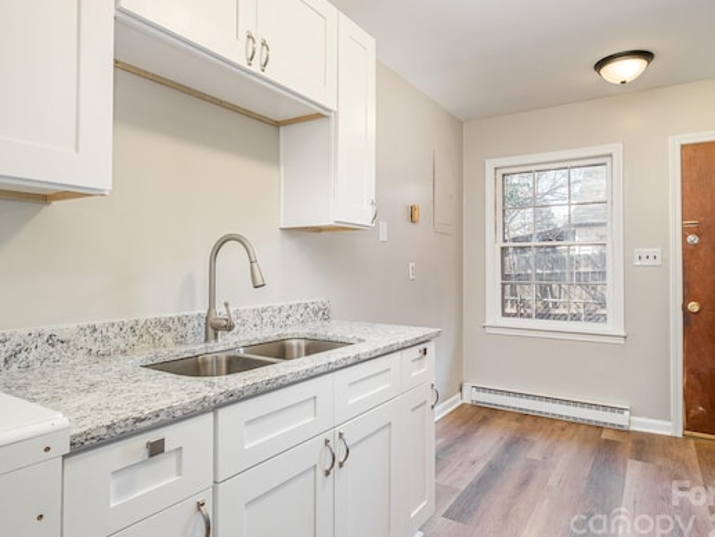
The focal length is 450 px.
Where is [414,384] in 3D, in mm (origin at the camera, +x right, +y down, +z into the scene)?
(236, 476, 1861)

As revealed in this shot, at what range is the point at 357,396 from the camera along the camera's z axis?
60.1 inches

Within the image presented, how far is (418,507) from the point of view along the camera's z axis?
1894 mm

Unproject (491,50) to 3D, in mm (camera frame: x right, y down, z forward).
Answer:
(791, -1282, 2633)

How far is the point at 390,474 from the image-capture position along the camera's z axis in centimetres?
169

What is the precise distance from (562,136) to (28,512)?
378cm

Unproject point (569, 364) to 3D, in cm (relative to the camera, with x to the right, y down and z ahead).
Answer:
(167, 76, 351)

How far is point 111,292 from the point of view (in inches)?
57.8

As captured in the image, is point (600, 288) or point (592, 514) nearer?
point (592, 514)

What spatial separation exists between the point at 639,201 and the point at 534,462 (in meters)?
2.00

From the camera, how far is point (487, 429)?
325cm

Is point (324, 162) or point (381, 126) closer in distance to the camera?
point (324, 162)

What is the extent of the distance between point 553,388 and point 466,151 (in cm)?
211

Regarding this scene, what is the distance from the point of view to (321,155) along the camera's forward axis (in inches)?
77.7

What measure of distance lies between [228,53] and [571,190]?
2.97m

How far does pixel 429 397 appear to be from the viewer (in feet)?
6.52

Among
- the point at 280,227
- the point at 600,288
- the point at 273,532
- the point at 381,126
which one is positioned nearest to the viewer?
the point at 273,532

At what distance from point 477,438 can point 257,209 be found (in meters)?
2.20

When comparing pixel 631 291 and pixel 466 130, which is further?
pixel 466 130

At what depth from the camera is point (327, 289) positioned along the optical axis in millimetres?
2390

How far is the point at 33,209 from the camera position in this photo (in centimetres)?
129

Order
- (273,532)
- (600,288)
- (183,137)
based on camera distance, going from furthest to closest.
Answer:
(600,288)
(183,137)
(273,532)

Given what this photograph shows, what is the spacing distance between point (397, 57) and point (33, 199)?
2.15 metres
